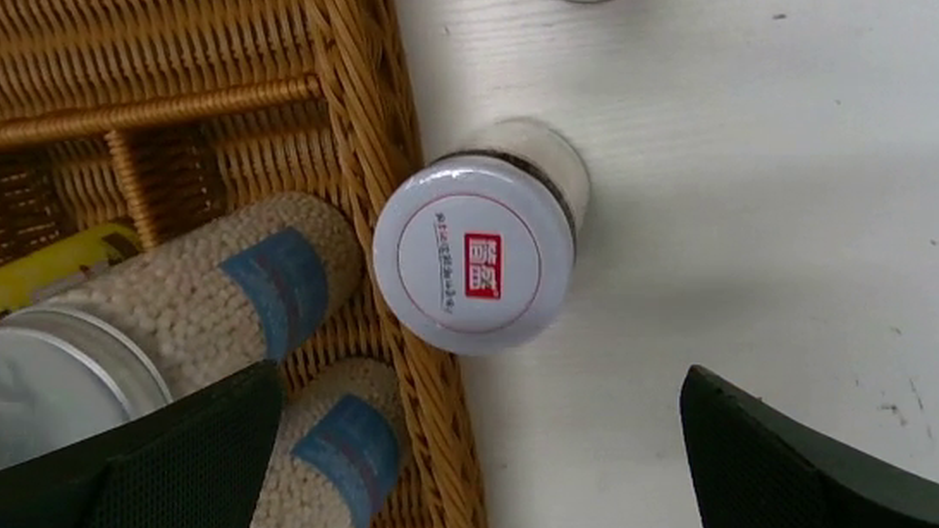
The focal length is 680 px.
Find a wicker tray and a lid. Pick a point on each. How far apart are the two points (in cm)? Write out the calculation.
Wicker tray: pixel (181, 52), depth ~ 28.7 cm
Lid: pixel (475, 250), depth ~ 20.3 cm
Difference across the image ~ 15.9 cm
Depth difference = 28.7 - 20.3 = 8.4 cm
Distance = sqrt(difference across the image**2 + depth difference**2) = sqrt(15.9**2 + 8.4**2) = 18.0 cm
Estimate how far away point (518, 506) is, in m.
0.352
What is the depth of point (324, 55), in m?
0.223
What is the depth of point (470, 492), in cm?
31.6
